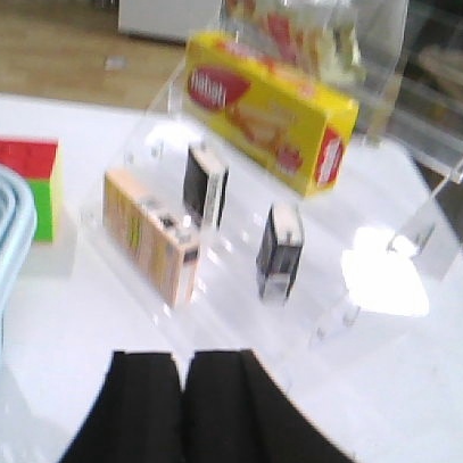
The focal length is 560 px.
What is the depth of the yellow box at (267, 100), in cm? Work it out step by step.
True size ≈ 8.4 cm
Endpoints: (242, 150), (285, 66)
Size in pixels = √((285 - 242)² + (150 - 66)²) = 94 px
Depth = focal length × true size / size in pixels = 560 × 8.4 / 94 = 50.0 cm
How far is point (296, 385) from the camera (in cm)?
52.1
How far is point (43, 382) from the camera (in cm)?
49.3
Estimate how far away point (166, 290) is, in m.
0.57
